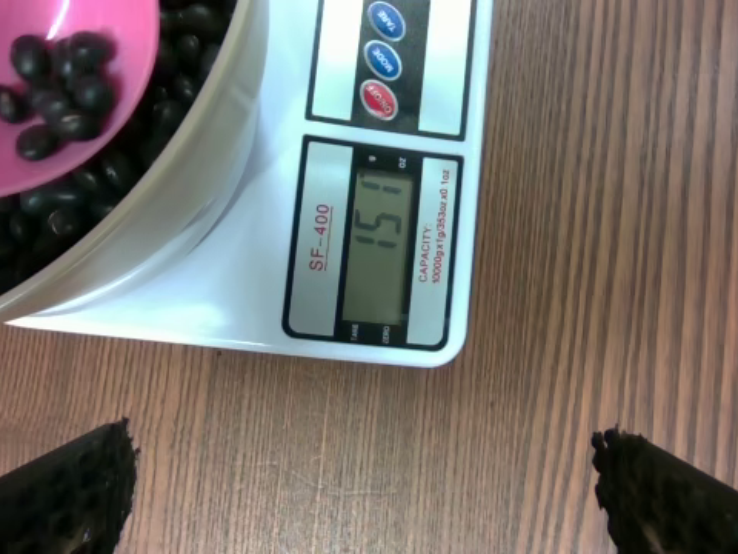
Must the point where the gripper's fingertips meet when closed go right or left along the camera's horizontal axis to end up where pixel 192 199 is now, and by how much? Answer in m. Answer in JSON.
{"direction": "left", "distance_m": 0.040}

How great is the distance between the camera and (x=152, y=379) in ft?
0.61

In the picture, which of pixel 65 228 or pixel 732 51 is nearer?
pixel 65 228

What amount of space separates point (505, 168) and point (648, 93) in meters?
0.06

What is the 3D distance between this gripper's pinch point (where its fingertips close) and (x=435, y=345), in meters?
0.08

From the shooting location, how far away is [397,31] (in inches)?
6.84

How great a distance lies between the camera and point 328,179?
16.8 cm

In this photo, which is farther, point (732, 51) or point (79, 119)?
point (732, 51)

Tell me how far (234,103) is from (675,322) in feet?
0.56

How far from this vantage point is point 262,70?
0.372 feet

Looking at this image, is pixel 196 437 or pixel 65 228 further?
pixel 196 437

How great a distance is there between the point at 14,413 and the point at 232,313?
3.90 inches

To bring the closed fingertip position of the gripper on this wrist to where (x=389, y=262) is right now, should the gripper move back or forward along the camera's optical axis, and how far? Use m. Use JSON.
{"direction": "forward", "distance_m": 0.074}

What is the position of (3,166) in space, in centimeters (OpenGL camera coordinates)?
(-9.6, 2.9, -13.3)

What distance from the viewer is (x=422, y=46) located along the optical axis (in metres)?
0.17

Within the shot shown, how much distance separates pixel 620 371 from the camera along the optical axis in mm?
181

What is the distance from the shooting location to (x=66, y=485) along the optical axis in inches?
3.02

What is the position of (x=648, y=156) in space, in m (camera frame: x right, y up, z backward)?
(0.106, 0.046, -0.186)

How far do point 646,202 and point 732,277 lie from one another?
0.139ft

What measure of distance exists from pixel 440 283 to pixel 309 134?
6.7cm

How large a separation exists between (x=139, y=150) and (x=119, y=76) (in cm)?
1.9

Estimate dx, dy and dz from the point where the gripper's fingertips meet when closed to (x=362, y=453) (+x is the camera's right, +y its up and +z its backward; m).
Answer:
(-0.003, -0.030, -0.086)

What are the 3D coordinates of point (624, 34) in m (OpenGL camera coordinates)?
(0.099, 0.094, -0.189)

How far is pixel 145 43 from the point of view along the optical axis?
0.427ft

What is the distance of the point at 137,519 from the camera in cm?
18.3

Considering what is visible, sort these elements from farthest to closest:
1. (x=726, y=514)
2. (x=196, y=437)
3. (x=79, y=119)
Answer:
1. (x=196, y=437)
2. (x=79, y=119)
3. (x=726, y=514)

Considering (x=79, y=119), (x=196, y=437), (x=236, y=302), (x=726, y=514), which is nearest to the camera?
(x=726, y=514)
